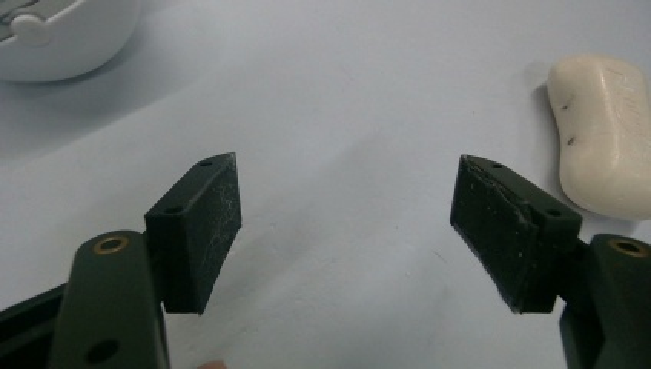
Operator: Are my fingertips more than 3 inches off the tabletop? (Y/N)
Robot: N.
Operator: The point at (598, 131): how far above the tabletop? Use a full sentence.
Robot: The point at (598, 131) is 1.0 inches above the tabletop.
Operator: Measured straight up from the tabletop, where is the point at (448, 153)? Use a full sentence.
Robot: Relative to the tabletop, the height of the point at (448, 153) is 0.0 inches.
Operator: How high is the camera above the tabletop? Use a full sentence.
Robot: The lens's height over the tabletop is 5.6 inches.
